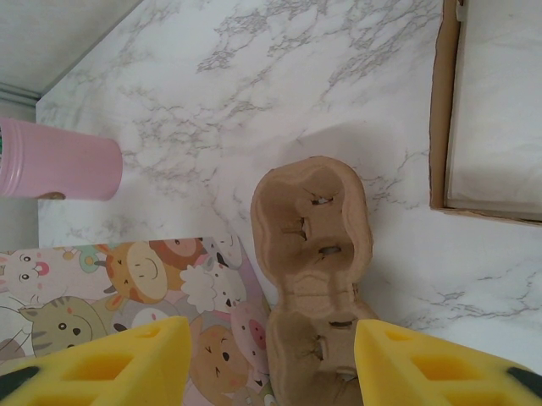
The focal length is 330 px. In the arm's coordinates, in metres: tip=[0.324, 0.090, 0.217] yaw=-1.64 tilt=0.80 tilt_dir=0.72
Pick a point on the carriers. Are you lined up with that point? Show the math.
Carriers: at (312, 228)
Where the gripper would land if it went straight down: (430, 273)
Offset right in the image ≈ -0.098 m
Offset up in the image ≈ 0.036 m
Image right, in the arm's axes = (cos(yaw), sin(yaw)) = (cos(-1.64), sin(-1.64)) = (-0.069, -0.998)
Image up, in the arm's axes = (-sin(yaw), cos(yaw)) = (0.998, -0.069)
Move = offset right × image right + offset up × image up = -0.098 × (-0.069, -0.998) + 0.036 × (0.998, -0.069) = (0.043, 0.095) m
Target = tip + move = (0.324, 0.090) + (0.043, 0.095) = (0.367, 0.185) m
Length of the move = √(0.043² + 0.095²) = 0.104 m
Lined up (within 0.02 m)? 0.104 ≥ 0.02, so no
